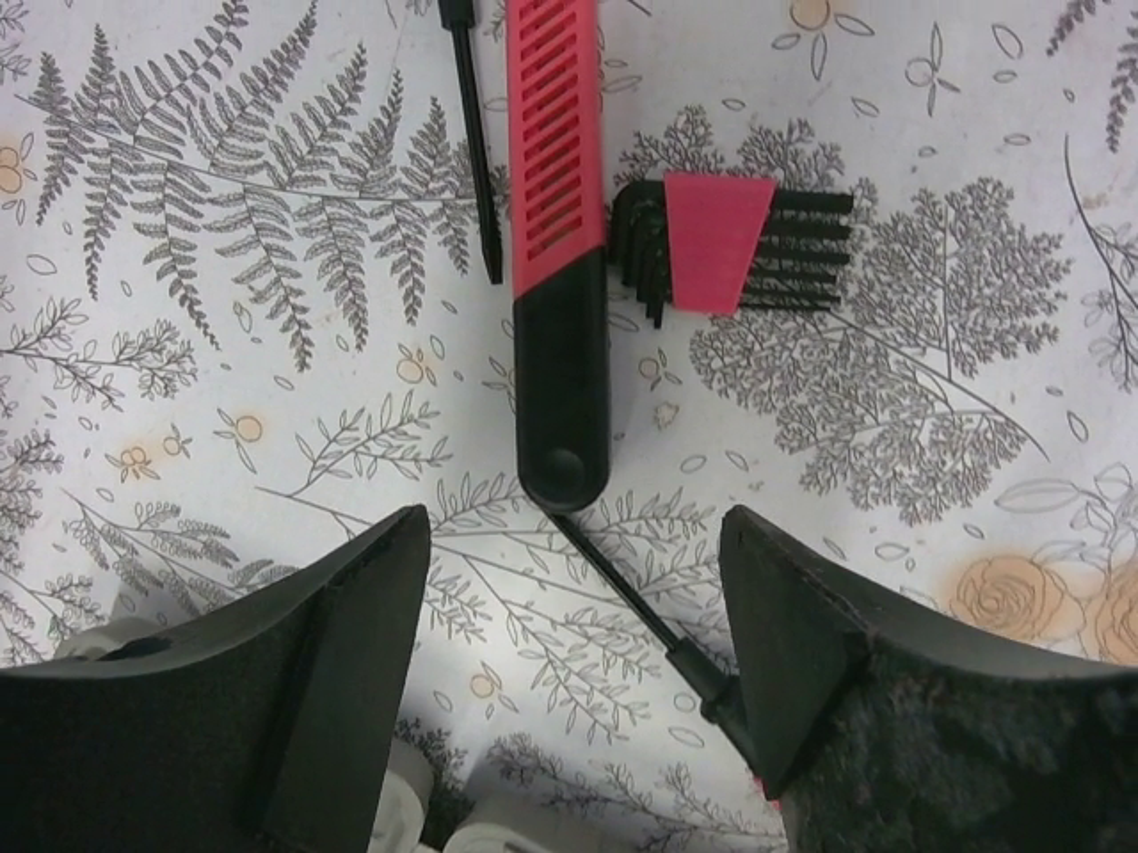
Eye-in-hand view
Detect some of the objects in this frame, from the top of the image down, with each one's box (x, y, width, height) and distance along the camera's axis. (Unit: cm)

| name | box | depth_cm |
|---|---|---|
| black screwdriver | [439, 0, 64, 284] | 18.9 |
| black screwdriver | [546, 514, 210, 254] | 19.3 |

